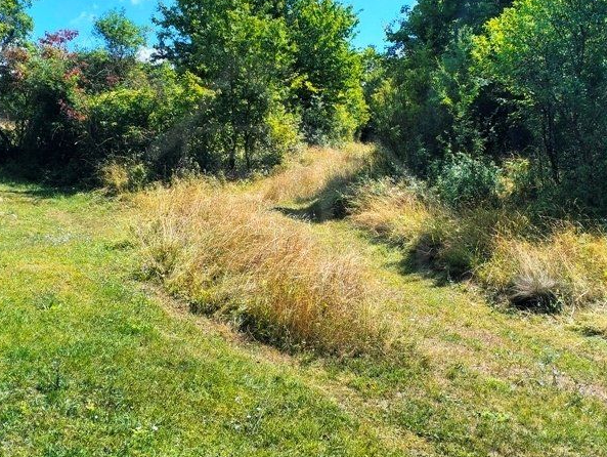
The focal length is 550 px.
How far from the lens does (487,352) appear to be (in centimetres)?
627

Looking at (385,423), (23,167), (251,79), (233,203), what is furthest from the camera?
(23,167)

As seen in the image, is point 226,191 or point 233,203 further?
point 226,191

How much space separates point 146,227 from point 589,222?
724cm

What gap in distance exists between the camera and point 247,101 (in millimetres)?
18403

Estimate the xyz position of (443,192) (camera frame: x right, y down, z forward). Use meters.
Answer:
(3.13, -0.85, 12.48)

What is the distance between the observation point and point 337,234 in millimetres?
12635

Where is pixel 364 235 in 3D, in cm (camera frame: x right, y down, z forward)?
(136, 12, 1248)

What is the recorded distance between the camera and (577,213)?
9.73m

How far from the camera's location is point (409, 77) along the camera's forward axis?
1754cm

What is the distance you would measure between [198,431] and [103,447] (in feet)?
2.17

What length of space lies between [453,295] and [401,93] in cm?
1026

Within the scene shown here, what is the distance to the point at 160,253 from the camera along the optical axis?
776 cm

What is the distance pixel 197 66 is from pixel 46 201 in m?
7.05

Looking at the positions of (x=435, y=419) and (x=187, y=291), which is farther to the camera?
(x=187, y=291)

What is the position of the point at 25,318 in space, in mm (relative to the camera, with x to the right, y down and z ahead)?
(-2886, 914, 5666)

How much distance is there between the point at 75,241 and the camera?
9649 millimetres

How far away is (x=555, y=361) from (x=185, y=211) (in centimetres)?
584

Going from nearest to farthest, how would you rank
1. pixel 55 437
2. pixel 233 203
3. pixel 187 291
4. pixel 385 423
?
pixel 55 437 < pixel 385 423 < pixel 187 291 < pixel 233 203

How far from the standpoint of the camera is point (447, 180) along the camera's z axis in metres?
12.6

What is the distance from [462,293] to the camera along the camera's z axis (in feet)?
28.6

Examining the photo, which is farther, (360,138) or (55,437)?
(360,138)

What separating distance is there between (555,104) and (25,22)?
23.7 meters
